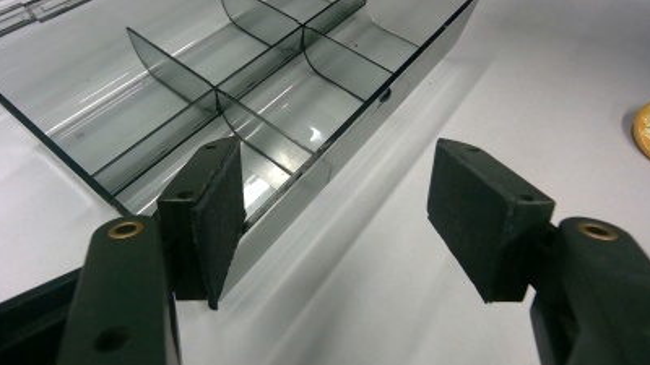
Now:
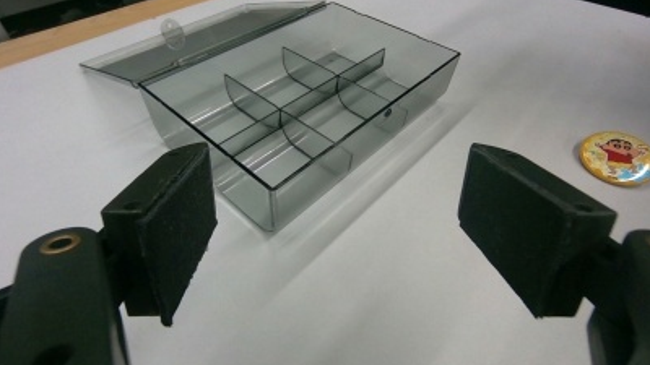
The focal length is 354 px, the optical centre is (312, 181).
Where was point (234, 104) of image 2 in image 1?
[151, 74]
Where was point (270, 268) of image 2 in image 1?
[215, 359]
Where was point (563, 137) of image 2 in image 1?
[607, 104]
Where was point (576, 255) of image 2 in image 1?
on the gripper
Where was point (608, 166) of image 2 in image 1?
out of view
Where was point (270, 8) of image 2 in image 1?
out of view
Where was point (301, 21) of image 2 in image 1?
out of view
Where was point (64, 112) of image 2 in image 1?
out of view
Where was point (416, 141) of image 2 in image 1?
[418, 121]
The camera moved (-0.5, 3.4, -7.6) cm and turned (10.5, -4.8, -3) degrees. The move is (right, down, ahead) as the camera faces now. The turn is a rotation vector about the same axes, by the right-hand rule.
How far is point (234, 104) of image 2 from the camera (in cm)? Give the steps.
Match in image 1: (151, 74)
Lens distortion: small
Without the rotation = (151, 74) rotated by (-10.5, 4.8, 3) degrees = (195, 137)
Parallax in x = 195 - 234 = -39 px
Pixels from centre = 195 - 312 = -117 px
Depth = (focal length * move right - pixels from centre * move ahead) / parallax = (354 * (-0.5) - (-117) * (-7.6)) / (-39) = (-177 - 889.2) / (-39) = -1066.2 / (-39) = 27.3 cm
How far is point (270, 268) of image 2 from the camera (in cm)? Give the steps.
Match in image 1: (215, 359)
Lens distortion: small
Without the rotation = (215, 359) rotated by (-10.5, 4.8, 3) degrees = (225, 439)
Parallax in y = 439 - 268 = 171 px
Pixels from centre = 439 - 181 = 258 px
Depth = (focal length * move down - pixels from centre * move ahead) / parallax = (354 * 3.4 - 258 * (-7.6)) / 171 = (1203.6 - (-1960.8)) / 171 = 3164.4 / 171 = 18.5 cm
